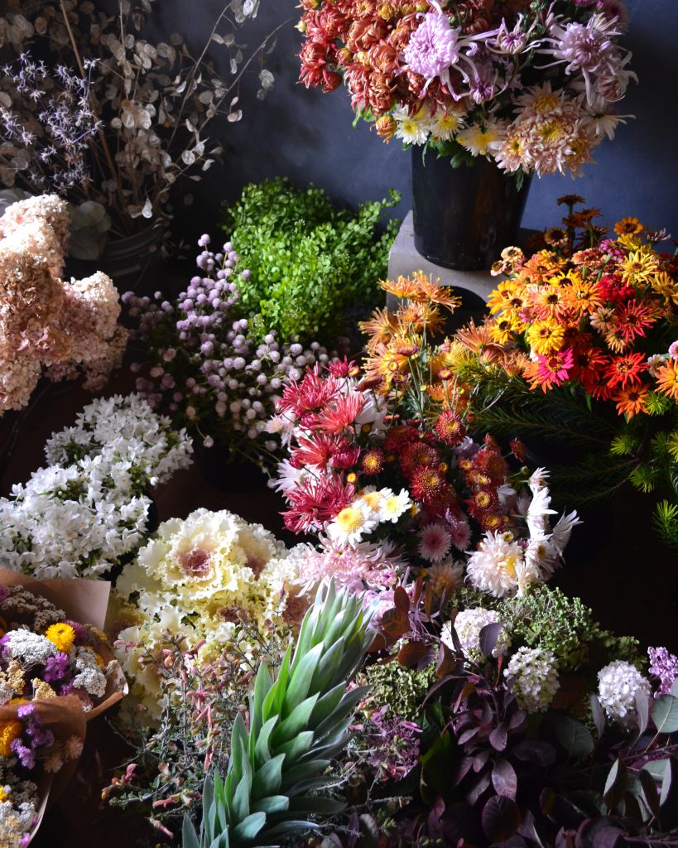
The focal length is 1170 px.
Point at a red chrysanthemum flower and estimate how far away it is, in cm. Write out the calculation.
Location: (316, 503)
Endpoints: (285, 522), (352, 484)
Apparent size = √((352 − 285)² + (522 − 484)²) = 77 px
Real size ≈ 9.4 cm
Depth = focal length × real size / apparent size = 1170 × 9.4 / 77 = 142.8 cm
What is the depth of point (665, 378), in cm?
141.7
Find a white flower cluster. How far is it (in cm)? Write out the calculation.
Location: (122, 438)
Endpoints: (54, 433), (192, 449)
Apparent size = √((192 − 54)² + (449 − 433)²) = 139 px
Real size ≈ 19.8 cm
Depth = focal length × real size / apparent size = 1170 × 19.8 / 139 = 166.7 cm
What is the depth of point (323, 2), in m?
1.602
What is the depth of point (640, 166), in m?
1.842
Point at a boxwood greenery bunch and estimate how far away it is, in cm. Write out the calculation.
Location: (306, 257)
Endpoints: (223, 228), (384, 276)
Apparent size = √((384 − 223)² + (276 − 228)²) = 168 px
Real size ≈ 27.4 cm
Depth = focal length × real size / apparent size = 1170 × 27.4 / 168 = 190.8 cm
